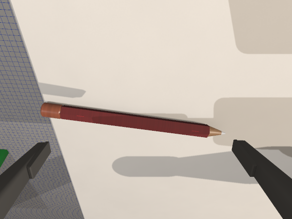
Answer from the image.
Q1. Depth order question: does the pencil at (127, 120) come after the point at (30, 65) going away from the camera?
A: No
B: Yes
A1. A

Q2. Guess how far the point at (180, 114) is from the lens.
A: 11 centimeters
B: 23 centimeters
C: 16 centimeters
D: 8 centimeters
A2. C

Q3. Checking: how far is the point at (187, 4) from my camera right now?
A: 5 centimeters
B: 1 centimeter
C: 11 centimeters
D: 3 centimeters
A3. C

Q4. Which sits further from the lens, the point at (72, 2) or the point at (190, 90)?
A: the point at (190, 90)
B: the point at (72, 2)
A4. A

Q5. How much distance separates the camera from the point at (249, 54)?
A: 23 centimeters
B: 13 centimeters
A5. B

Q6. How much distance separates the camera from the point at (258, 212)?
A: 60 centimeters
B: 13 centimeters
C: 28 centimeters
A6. C

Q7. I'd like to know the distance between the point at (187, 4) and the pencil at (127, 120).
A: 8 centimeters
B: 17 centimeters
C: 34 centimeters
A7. A

